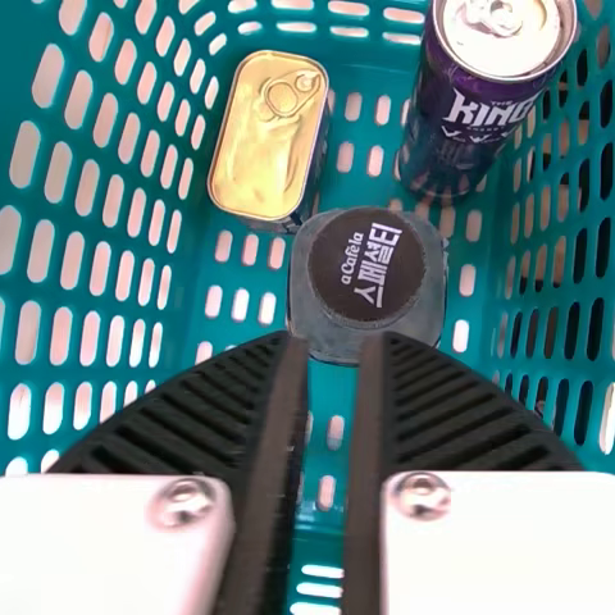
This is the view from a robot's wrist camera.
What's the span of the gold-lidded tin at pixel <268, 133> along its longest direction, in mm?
Approx. 102 millimeters
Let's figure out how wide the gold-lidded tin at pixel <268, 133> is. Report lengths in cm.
Approx. 5.5 centimeters
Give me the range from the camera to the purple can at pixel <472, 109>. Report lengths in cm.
Approx. 20.2 centimeters
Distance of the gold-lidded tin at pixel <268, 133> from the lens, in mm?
Approx. 285 millimeters
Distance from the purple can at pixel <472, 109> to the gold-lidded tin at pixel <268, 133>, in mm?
Approx. 131 millimeters
